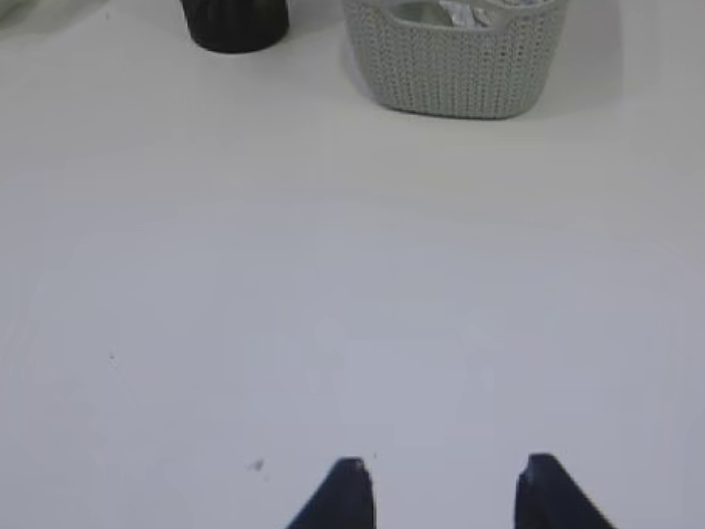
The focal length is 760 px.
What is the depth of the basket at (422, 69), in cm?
51.0
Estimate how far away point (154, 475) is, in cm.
36.9
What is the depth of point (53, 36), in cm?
61.1
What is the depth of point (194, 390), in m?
0.40
